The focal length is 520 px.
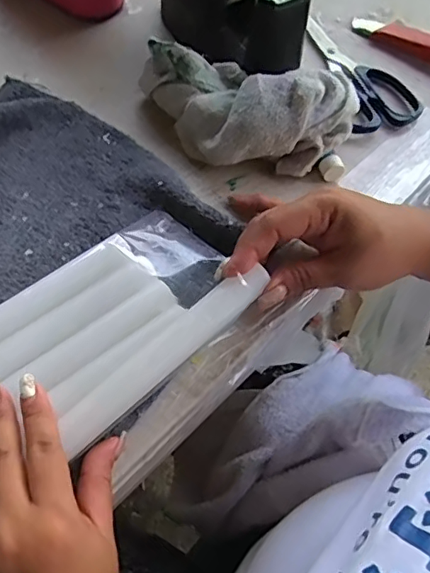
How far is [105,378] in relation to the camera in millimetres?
298

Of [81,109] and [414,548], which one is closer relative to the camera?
[414,548]

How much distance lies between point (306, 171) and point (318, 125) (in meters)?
0.036

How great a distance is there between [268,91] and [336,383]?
256mm

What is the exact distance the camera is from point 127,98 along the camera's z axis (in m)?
0.459

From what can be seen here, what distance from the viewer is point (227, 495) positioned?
1.444ft

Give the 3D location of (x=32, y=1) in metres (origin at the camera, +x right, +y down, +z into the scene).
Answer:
(-0.186, -0.289, 0.526)

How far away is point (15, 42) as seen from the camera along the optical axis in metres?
0.493

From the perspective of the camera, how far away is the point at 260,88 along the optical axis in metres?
0.388

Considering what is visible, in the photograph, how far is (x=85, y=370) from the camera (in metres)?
0.301

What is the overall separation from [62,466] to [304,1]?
352 millimetres

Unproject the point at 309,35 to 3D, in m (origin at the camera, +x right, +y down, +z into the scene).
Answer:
(0.090, -0.241, 0.514)

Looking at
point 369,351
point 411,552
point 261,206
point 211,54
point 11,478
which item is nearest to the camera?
point 411,552

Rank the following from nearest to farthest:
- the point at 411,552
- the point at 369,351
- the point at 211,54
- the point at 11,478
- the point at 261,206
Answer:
the point at 411,552
the point at 11,478
the point at 261,206
the point at 211,54
the point at 369,351

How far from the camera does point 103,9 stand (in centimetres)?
51.2

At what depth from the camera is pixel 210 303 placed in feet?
1.030

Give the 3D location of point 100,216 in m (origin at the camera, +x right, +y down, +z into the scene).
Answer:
(-0.086, -0.053, 0.389)

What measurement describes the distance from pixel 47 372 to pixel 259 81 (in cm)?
25.7

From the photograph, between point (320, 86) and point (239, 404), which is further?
point (239, 404)

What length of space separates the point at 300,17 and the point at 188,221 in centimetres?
17.4

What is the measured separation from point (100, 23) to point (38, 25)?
0.061 metres

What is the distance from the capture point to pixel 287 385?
468 millimetres

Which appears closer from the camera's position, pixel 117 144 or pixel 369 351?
pixel 117 144
